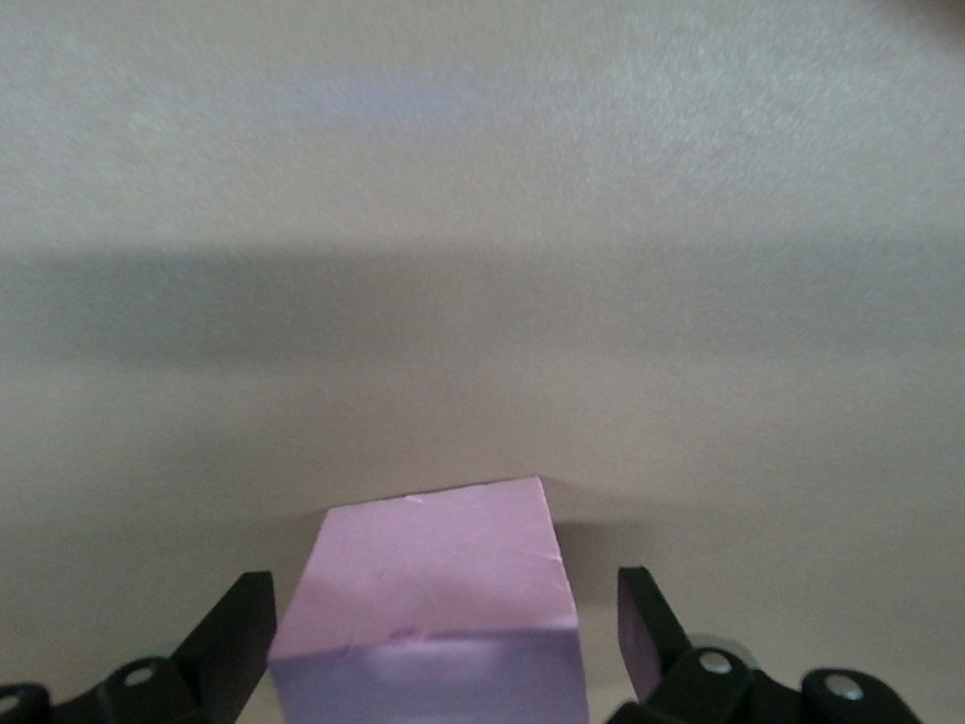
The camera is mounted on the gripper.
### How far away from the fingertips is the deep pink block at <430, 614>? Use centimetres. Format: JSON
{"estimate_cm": 4.7}

